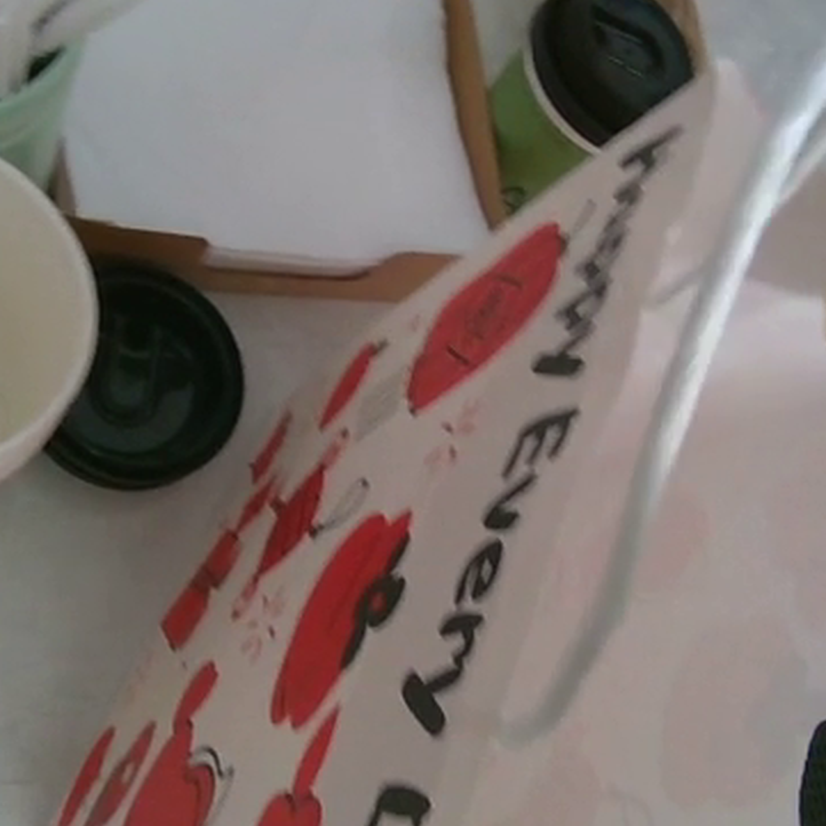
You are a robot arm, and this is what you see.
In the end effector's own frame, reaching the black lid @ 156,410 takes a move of 8.2 centimeters to the left, 8.3 centimeters down and 27.0 centimeters forward.
